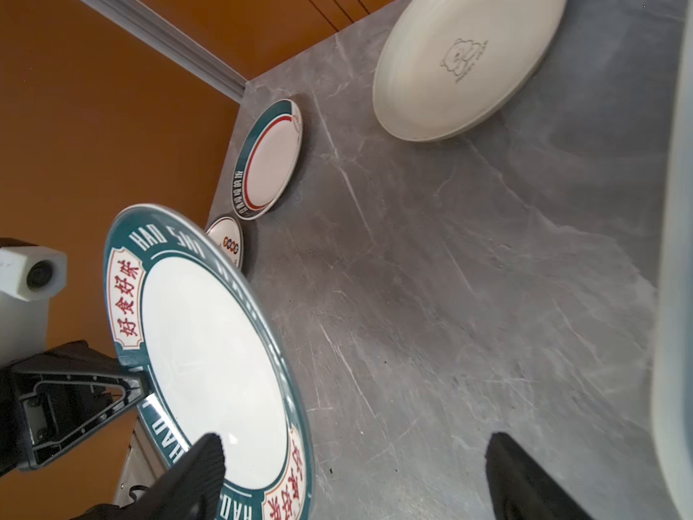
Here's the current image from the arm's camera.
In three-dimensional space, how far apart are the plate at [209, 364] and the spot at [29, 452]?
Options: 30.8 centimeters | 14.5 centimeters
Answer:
14.5 centimeters
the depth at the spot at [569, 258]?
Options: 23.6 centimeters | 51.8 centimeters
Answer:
23.6 centimeters
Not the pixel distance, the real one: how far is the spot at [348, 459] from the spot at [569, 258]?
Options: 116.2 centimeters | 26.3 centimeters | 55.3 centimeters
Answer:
26.3 centimeters
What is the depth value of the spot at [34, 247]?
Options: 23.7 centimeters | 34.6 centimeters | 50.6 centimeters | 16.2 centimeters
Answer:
23.7 centimeters
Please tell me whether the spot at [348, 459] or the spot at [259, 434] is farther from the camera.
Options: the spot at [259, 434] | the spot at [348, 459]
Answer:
the spot at [348, 459]
